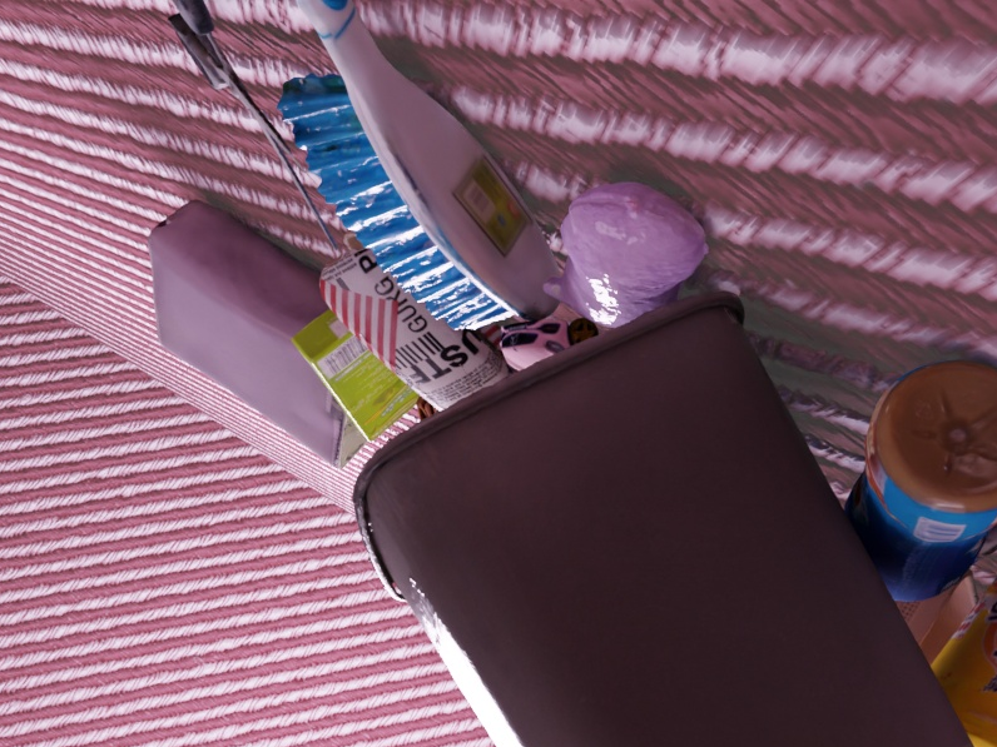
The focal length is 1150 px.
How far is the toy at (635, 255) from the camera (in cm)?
50.1
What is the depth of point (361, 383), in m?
0.819
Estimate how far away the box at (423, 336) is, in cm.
74.1
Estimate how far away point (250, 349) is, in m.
0.879
